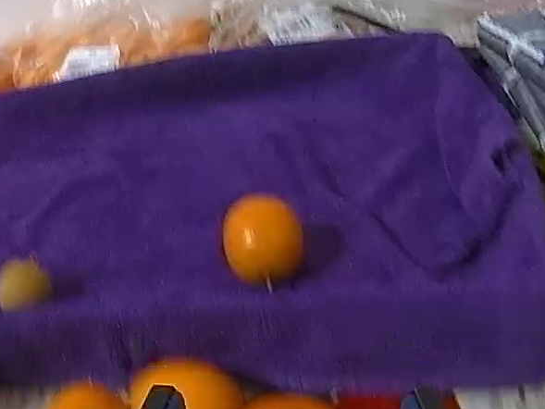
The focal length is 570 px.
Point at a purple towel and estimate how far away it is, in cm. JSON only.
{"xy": [208, 201], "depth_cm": 27.3}
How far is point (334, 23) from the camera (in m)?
0.34
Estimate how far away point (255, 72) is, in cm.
32.8
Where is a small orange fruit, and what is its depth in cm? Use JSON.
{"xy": [264, 239], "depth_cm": 21.0}
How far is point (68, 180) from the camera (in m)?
0.30
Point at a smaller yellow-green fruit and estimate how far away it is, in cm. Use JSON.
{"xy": [20, 284], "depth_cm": 22.0}
